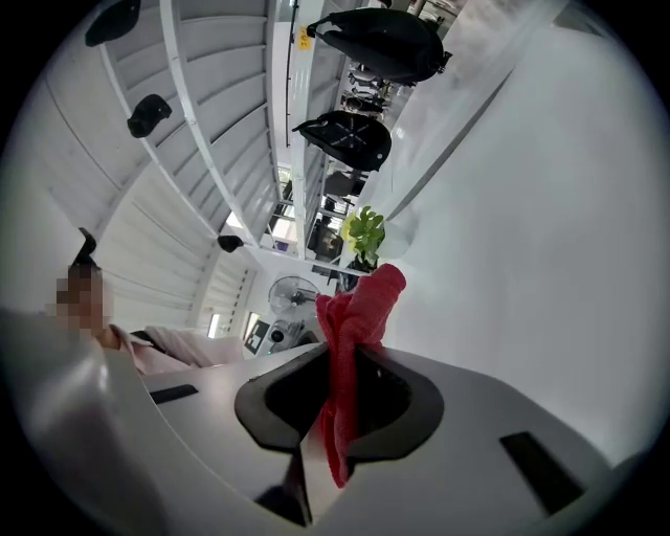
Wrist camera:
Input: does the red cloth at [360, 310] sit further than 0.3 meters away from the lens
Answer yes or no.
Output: no
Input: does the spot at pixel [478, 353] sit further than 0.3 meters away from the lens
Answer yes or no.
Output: no
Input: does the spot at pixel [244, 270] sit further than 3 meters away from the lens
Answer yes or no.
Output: yes
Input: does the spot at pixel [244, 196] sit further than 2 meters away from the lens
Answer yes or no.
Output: no
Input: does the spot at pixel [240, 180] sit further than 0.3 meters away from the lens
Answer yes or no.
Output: yes
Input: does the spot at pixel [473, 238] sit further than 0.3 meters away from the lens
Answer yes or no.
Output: no
